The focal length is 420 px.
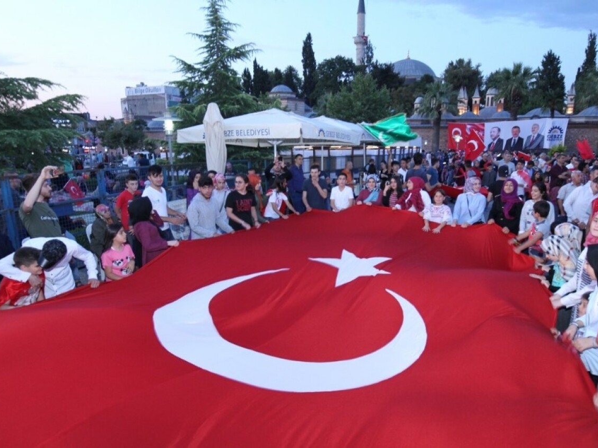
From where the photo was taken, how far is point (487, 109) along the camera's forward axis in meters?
52.1

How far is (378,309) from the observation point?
4318 mm

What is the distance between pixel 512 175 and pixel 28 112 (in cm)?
1441

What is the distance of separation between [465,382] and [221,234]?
4499 millimetres

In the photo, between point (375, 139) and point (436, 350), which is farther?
point (375, 139)

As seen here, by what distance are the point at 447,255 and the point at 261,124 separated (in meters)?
5.78

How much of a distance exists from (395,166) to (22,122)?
1209cm

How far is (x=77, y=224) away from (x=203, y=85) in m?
13.8

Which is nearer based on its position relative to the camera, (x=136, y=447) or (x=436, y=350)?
(x=136, y=447)

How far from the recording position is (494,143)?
24987mm

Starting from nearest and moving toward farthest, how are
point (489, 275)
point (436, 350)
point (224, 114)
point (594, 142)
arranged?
point (436, 350) < point (489, 275) < point (224, 114) < point (594, 142)

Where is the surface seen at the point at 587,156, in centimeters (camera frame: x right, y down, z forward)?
(884, -208, 1262)

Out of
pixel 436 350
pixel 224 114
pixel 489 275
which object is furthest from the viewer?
pixel 224 114

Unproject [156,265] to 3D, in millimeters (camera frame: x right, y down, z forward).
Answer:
(-1788, 524, 5342)

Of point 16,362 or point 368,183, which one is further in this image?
point 368,183

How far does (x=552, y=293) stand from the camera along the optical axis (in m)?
4.40

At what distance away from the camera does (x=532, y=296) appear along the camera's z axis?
419 cm

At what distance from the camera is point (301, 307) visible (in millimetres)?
4459

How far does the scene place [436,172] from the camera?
12808 millimetres

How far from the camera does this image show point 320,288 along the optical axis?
4826 mm

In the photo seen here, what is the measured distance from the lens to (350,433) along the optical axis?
257 cm

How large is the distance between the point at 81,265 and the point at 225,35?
16.0 metres

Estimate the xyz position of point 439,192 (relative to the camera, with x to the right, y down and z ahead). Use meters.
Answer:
(2.34, -0.53, 6.95)
